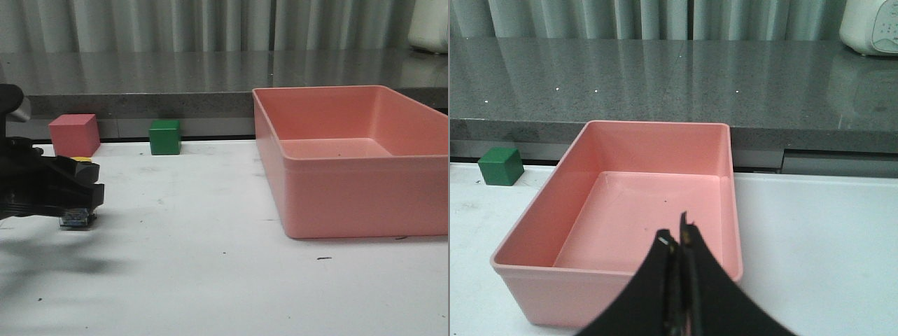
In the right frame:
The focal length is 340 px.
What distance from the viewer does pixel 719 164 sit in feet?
1.943

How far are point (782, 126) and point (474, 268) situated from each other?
498mm

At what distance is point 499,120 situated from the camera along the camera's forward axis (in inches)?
24.22

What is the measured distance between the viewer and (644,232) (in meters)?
0.495

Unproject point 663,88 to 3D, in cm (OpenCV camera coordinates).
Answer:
(-1.9, -15.4, 74.5)

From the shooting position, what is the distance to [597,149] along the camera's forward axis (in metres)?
0.601

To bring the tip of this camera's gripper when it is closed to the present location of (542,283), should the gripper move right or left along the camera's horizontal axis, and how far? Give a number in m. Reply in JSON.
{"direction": "left", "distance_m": 0.126}

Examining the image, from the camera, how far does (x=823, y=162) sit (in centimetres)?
61.3

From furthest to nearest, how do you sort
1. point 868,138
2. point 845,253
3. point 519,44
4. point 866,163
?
point 519,44 → point 866,163 → point 868,138 → point 845,253

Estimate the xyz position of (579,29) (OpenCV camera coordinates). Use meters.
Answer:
(-0.315, -0.443, 1.182)

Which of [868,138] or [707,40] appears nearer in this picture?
[868,138]

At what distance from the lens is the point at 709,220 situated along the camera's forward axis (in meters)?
0.514

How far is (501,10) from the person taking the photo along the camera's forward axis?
1.140 meters

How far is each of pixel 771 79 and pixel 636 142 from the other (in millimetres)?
377

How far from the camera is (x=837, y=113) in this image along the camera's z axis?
2.029 feet

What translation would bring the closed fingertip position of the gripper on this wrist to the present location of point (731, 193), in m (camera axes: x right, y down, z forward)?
(0.068, 0.008, 0.298)

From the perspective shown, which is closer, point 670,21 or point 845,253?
point 845,253

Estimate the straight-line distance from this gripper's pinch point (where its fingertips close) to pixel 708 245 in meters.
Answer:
0.368

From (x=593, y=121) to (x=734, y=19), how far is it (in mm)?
702

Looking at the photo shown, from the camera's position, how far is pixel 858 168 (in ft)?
2.003

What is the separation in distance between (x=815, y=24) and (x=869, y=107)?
539 millimetres

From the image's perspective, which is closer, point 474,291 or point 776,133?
point 474,291

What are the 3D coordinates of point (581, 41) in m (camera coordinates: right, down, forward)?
(-0.288, -0.379, 1.111)

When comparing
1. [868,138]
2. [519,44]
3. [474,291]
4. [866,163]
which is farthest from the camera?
[519,44]

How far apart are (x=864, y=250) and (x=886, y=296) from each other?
7.2 centimetres

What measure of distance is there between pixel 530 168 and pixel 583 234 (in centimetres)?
23.0

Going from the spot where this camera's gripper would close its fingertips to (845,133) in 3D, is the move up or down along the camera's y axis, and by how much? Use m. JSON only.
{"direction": "up", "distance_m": 0.074}
